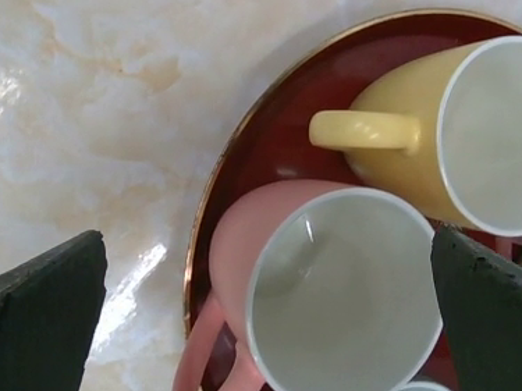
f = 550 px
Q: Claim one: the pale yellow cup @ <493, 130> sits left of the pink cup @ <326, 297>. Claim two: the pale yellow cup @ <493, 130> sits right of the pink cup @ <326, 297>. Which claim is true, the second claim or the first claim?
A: The second claim.
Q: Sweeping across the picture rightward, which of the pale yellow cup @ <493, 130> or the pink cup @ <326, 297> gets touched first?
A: The pink cup.
